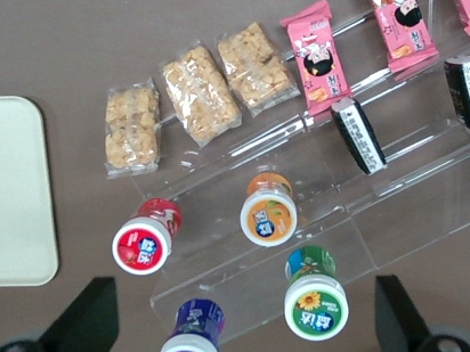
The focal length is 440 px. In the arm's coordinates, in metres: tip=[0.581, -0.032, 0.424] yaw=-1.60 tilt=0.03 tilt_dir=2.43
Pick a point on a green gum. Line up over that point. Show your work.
Green gum: pixel (315, 305)
Spot straight below the gripper: (278, 120)
Error right in the image ~ 0.035 m
Error up in the image ~ -0.130 m
Image right, in the arm's axes = (cos(yaw), sin(yaw)) = (cos(-1.60), sin(-1.60)) = (-0.029, -1.000)
Image up, in the arm's axes = (-sin(yaw), cos(yaw)) = (1.000, -0.029)
Move = error right * image right + error up * image up = 0.035 * (-0.029, -1.000) + (-0.130) * (1.000, -0.029) = (-0.131, -0.031) m
New position = tip + move = (0.581, -0.032) + (-0.131, -0.031) = (0.450, -0.063) m
Distance to move = sqrt((-0.131)**2 + (-0.031)**2) = 0.135 m
Already lined up (within 0.02 m)? 0.135 >= 0.02, so no
